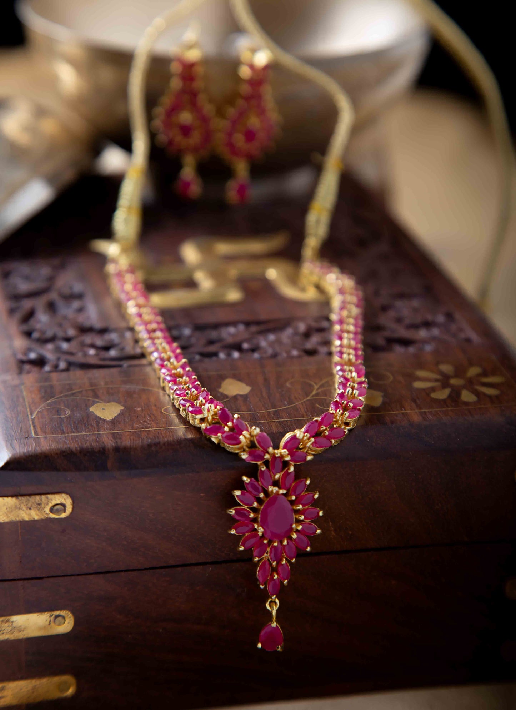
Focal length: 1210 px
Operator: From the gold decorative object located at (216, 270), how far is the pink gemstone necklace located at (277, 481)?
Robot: About 96mm
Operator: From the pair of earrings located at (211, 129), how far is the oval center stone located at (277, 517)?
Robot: About 152mm
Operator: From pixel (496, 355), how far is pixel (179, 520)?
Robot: About 101mm
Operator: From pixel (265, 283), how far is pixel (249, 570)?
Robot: About 100mm
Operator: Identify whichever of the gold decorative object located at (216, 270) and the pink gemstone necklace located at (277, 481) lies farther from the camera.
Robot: The gold decorative object
